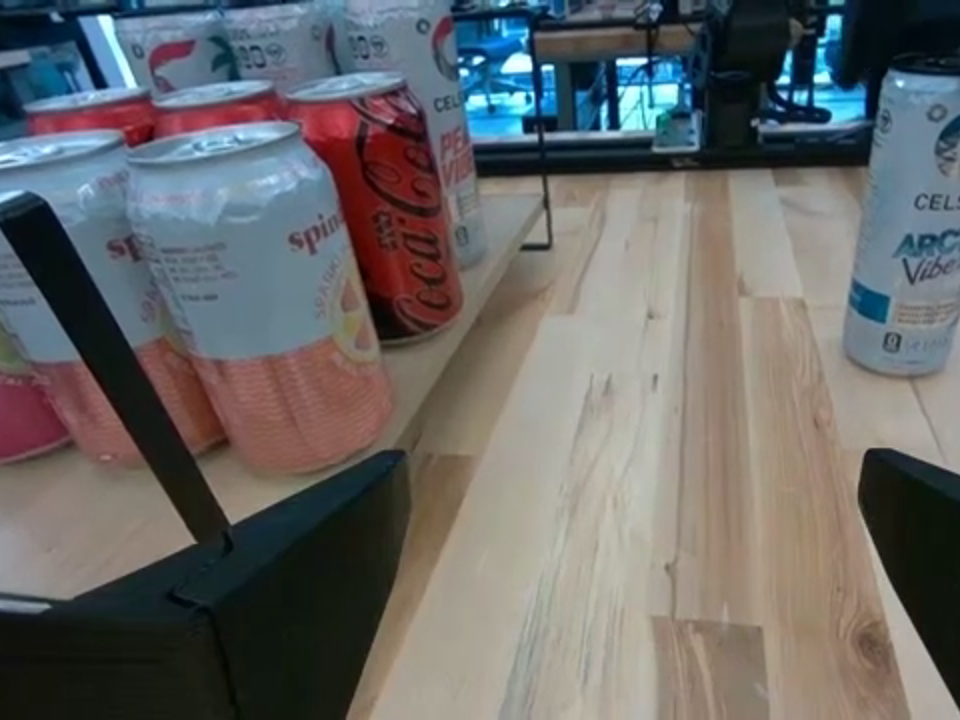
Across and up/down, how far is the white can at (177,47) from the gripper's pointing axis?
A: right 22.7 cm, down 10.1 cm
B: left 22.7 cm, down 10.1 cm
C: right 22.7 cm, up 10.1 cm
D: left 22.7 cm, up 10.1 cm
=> D: left 22.7 cm, up 10.1 cm
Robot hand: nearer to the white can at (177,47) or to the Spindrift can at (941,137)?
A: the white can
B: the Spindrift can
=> B: the Spindrift can
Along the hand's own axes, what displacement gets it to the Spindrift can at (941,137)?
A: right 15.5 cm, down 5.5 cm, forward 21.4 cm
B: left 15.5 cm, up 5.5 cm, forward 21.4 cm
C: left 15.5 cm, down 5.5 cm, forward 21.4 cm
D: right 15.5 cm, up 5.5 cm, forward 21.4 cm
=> D: right 15.5 cm, up 5.5 cm, forward 21.4 cm
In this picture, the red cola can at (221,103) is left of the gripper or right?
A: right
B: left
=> B: left
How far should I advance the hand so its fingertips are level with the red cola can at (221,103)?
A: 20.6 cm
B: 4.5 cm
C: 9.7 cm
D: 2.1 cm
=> A: 20.6 cm
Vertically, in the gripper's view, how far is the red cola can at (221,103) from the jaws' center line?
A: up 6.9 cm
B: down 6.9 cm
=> A: up 6.9 cm
